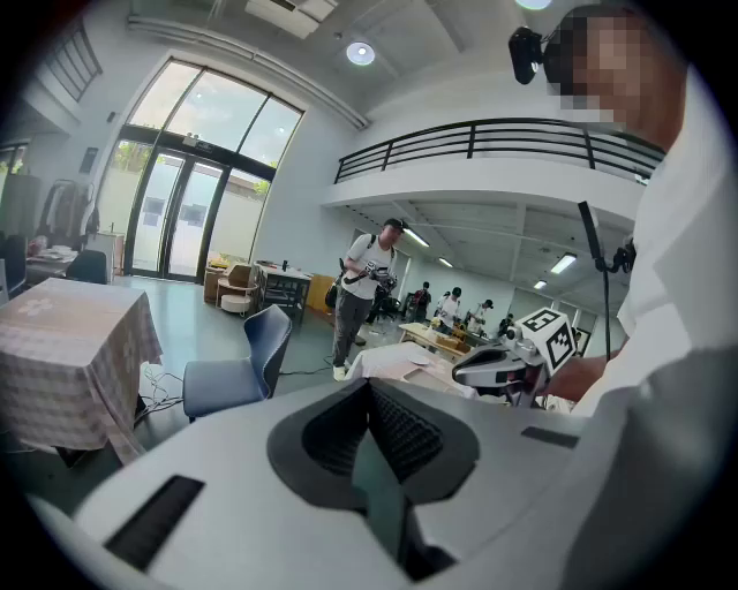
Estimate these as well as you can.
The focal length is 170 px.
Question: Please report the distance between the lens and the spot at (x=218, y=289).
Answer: ~222.8cm.

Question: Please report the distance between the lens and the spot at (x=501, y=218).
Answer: ~234.9cm.

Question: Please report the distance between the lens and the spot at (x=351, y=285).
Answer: ~172.9cm.

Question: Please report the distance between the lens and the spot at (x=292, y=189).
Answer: ~332.5cm.

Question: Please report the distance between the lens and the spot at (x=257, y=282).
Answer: ~269.4cm.

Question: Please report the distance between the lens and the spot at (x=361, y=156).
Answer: ~335.8cm.

